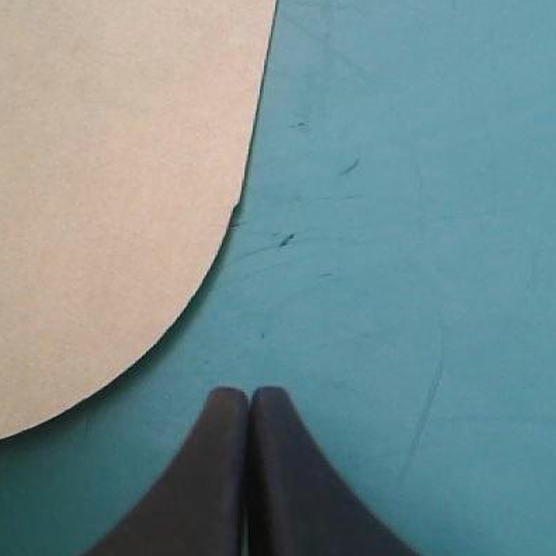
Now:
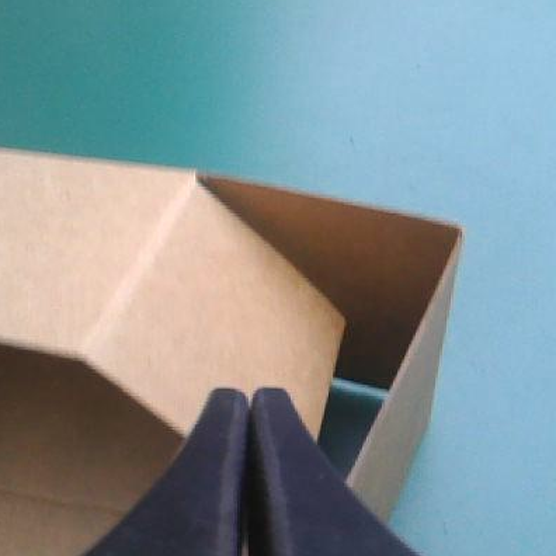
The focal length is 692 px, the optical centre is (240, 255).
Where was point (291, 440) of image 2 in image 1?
on the gripper
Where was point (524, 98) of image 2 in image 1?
out of view
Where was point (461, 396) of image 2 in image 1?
out of view
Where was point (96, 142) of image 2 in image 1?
out of view
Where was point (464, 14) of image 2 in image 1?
out of view
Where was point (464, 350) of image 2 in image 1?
out of view
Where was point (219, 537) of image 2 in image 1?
on the gripper
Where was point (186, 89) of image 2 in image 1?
out of view
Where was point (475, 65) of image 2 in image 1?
out of view
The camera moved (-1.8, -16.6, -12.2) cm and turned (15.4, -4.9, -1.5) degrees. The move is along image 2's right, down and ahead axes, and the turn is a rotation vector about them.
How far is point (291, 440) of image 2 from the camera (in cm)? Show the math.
Same point in image 1: it moves with the camera, so can't triangulate
Depth ≈ 9.8 cm
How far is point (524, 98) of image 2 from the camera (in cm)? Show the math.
Same point in image 1: out of view, so can't triangulate
Depth ≈ 51.2 cm
